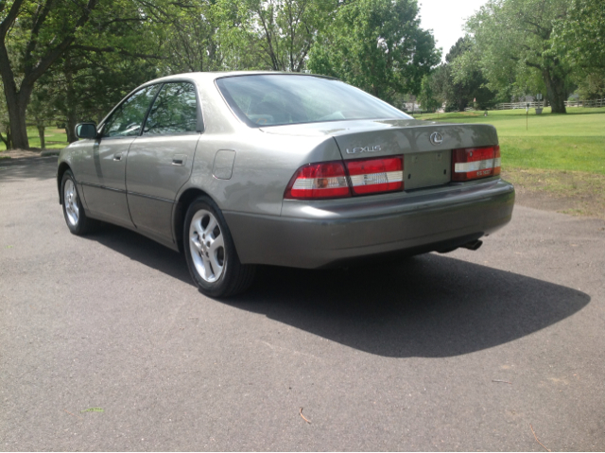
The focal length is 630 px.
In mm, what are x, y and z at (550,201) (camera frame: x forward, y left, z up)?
(8375, -3323, 329)

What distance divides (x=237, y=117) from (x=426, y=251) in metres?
1.57

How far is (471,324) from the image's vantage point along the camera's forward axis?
3.82 meters

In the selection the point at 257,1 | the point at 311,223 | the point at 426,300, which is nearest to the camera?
the point at 311,223

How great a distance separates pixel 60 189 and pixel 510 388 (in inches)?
224

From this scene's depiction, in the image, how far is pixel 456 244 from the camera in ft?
13.6

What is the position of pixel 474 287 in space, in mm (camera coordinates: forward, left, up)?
(4613, -1266, -453)

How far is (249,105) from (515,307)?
7.55ft

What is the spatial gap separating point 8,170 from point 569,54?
83.3ft

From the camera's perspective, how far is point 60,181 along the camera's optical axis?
7.05 m

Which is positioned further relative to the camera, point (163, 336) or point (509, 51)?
point (509, 51)

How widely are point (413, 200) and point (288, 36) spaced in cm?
3885

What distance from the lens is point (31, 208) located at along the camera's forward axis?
8969mm

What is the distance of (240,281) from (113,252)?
224 cm

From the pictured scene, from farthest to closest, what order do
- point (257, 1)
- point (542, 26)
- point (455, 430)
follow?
point (542, 26) > point (257, 1) > point (455, 430)

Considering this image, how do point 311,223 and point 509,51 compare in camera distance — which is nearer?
point 311,223

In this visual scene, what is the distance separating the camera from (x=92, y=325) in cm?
398

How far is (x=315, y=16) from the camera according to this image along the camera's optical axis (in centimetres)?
3919

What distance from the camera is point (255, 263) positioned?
405 cm

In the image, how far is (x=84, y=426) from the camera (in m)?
2.70

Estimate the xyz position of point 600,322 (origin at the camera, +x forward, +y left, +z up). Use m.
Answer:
(3.82, -1.82, -0.59)

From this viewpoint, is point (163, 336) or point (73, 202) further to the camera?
point (73, 202)

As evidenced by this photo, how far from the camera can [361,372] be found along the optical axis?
3.19 meters
